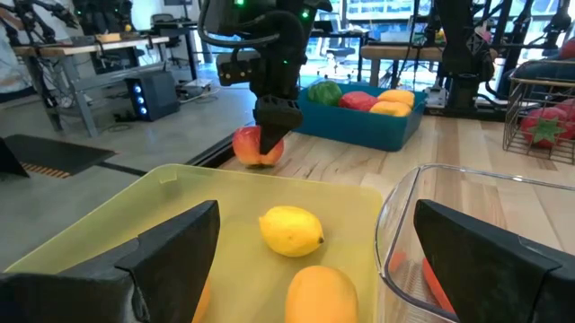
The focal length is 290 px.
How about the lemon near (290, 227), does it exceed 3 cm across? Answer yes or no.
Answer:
Yes.
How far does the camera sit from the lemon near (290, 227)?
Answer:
10.8 in.
